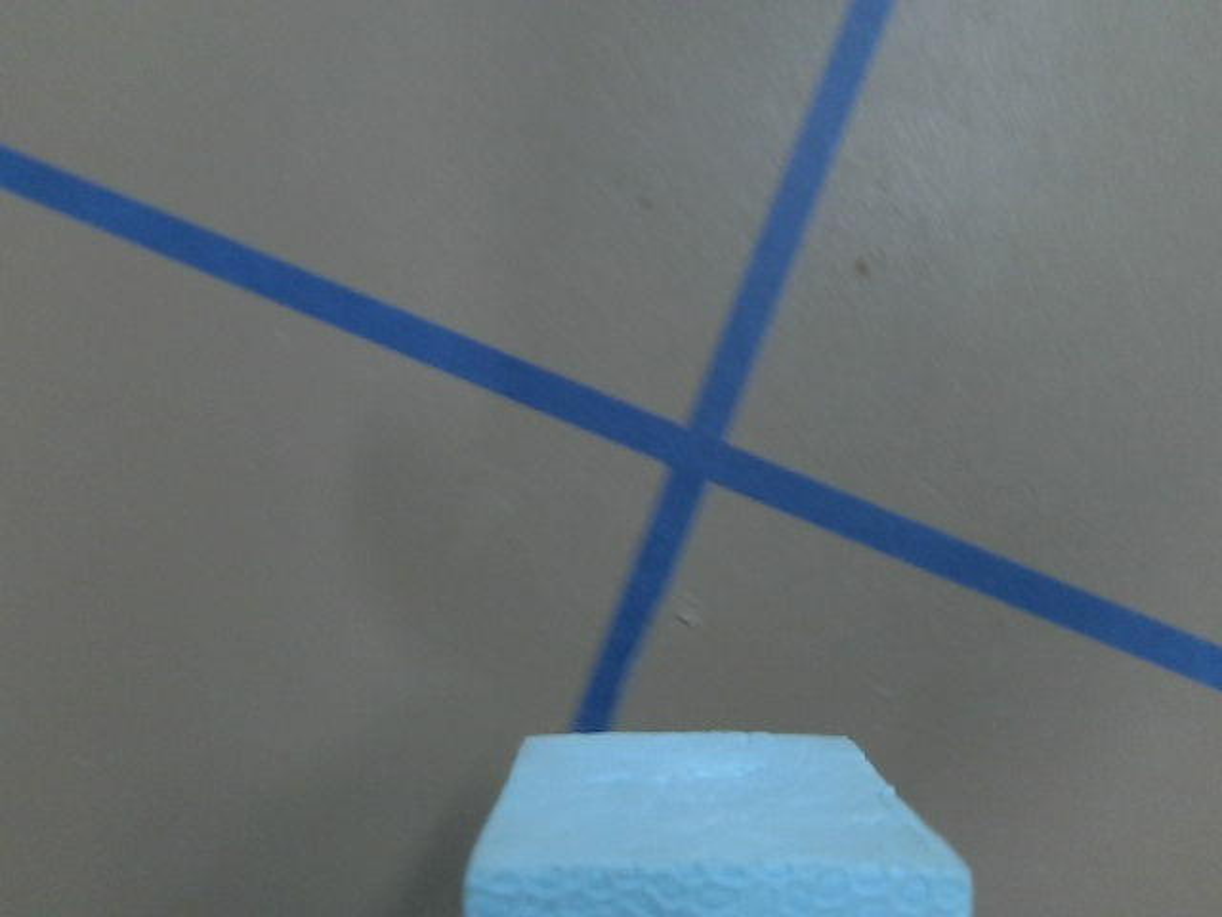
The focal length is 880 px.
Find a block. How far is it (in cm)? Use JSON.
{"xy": [608, 822], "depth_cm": 10.3}
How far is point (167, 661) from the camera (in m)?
0.217
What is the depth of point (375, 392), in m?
0.217
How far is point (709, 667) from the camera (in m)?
0.215
